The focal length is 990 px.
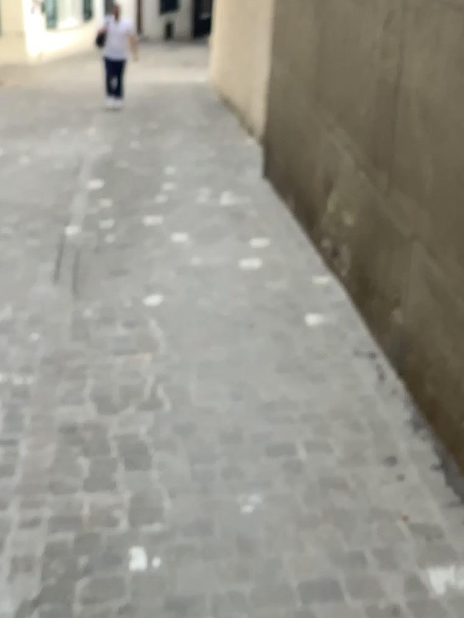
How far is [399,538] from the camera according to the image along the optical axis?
2.71 m

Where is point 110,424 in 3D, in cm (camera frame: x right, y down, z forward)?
(-41, 38, 341)

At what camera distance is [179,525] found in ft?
9.16

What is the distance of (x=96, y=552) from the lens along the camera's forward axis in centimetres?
267

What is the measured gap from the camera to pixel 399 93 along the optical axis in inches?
146

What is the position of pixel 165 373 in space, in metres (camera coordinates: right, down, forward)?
(-0.25, 0.24, 3.85)

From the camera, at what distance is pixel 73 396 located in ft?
11.9

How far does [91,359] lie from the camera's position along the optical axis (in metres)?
4.00

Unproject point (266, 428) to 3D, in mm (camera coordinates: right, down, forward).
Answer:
(115, 393, 3357)

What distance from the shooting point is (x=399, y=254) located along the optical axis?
3713mm

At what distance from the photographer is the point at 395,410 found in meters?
3.49

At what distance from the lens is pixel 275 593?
8.13 feet
